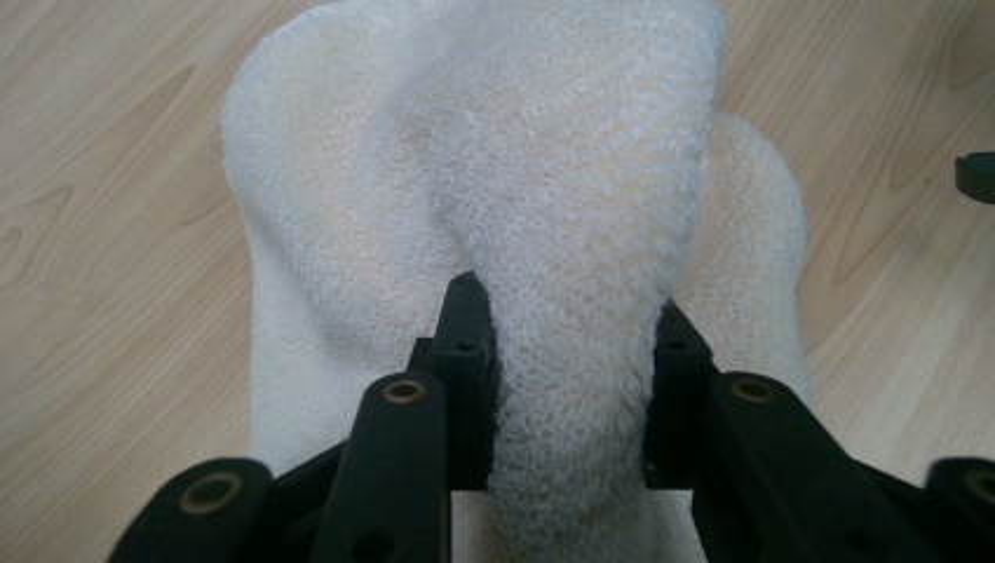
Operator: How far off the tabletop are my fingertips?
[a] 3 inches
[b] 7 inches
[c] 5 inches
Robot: [a]
